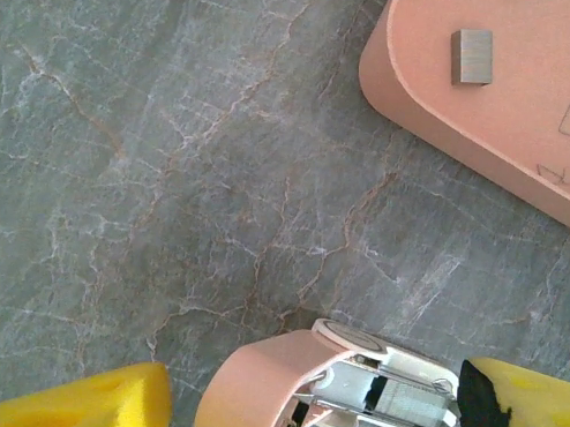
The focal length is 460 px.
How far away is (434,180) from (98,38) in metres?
0.121

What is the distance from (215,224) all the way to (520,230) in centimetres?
11.5

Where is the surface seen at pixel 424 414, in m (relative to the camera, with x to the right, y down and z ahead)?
(0.048, 0.070, 0.154)

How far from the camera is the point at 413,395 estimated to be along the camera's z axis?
15.1 centimetres

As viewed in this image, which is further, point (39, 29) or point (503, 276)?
point (503, 276)

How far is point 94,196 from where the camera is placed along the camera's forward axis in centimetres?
14.5

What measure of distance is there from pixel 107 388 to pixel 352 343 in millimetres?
75

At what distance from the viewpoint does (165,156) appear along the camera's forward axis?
147 millimetres

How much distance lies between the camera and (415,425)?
0.503ft

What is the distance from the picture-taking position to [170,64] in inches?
5.73

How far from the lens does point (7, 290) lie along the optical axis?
142 mm

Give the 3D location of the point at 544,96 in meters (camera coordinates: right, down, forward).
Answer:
(0.097, -0.044, 0.165)

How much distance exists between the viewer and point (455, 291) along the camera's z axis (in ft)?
0.544

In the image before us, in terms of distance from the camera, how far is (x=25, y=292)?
0.470 ft

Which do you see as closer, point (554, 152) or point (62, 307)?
point (62, 307)

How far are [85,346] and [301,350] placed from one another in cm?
7.6
